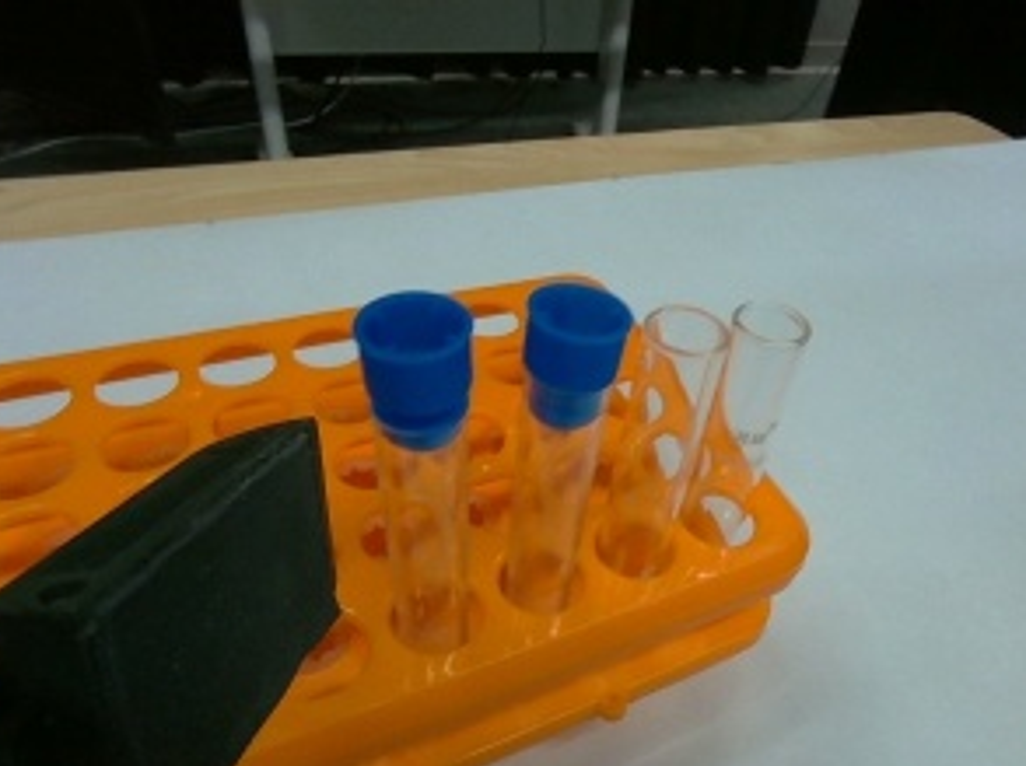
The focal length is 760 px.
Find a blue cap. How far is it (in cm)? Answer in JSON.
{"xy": [411, 327], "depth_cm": 10.8}
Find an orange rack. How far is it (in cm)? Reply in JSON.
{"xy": [40, 435], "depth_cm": 16.7}
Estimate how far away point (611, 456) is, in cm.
18.8
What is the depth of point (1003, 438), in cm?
29.5
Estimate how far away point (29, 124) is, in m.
1.600
